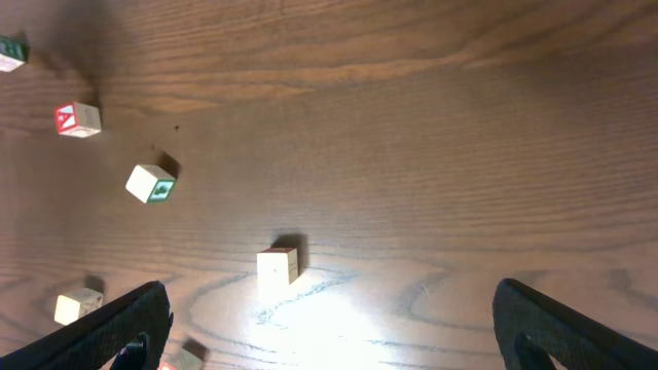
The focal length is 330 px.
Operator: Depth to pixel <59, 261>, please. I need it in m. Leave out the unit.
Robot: 0.407
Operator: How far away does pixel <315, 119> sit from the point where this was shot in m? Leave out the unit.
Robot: 0.329
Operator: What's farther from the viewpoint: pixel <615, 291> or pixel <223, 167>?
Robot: pixel <223, 167>
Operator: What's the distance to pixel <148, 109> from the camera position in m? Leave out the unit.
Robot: 0.377
